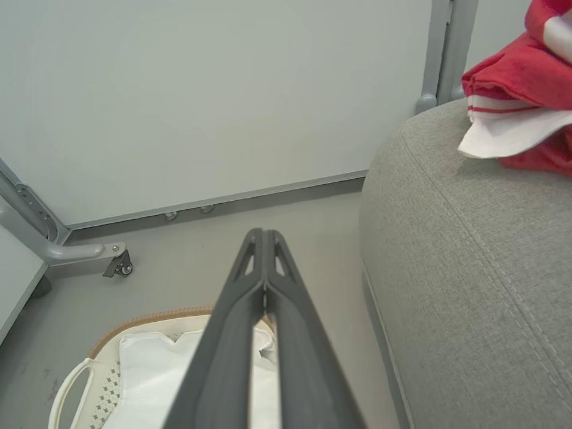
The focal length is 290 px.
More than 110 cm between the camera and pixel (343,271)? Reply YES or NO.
NO
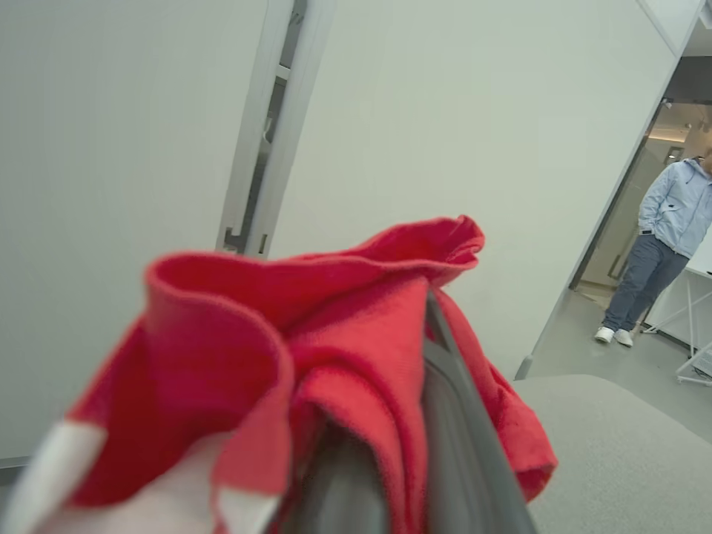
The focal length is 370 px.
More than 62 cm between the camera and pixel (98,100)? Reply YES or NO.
NO
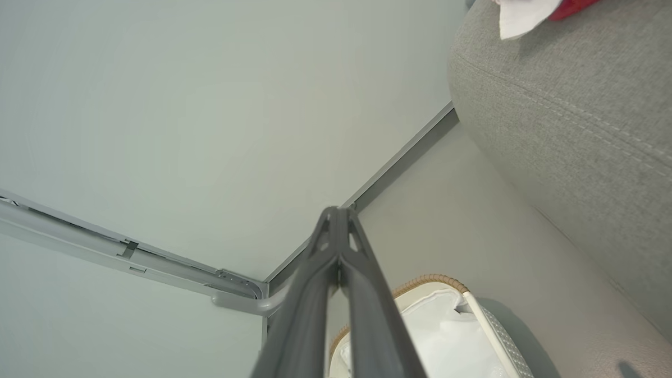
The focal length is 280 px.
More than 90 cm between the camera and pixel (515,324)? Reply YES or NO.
NO
